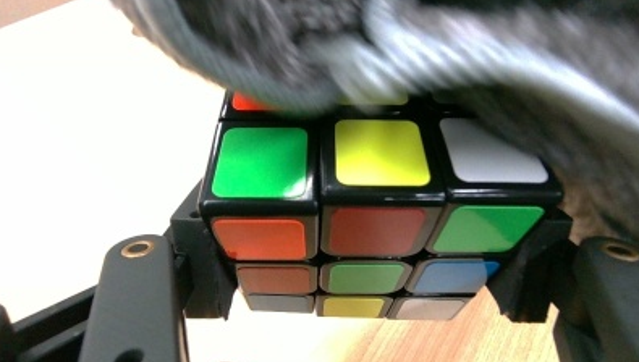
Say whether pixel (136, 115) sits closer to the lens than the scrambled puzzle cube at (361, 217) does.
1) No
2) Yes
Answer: 1
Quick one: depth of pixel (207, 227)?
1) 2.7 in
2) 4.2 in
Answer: 1
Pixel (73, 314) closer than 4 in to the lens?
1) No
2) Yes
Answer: 2
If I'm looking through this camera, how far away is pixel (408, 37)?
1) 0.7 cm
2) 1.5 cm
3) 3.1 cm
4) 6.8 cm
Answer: 4
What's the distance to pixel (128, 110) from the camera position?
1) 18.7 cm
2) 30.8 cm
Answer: 2
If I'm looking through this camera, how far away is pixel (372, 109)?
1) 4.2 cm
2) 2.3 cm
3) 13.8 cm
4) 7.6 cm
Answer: 4
